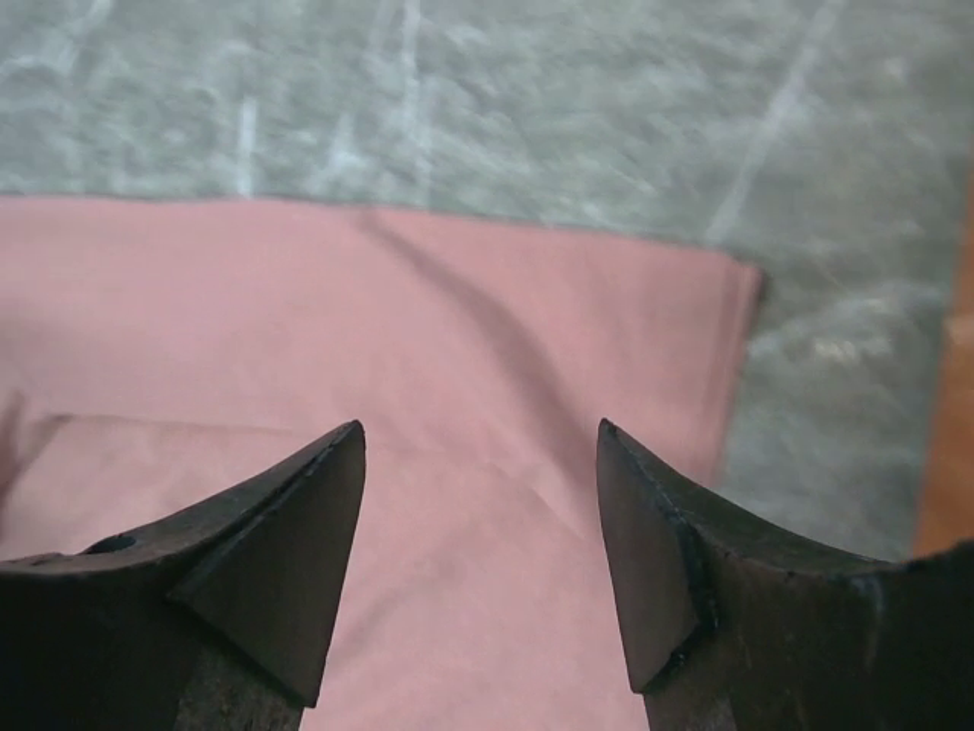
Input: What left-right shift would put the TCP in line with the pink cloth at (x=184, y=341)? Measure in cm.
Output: 17.6 centimetres left.
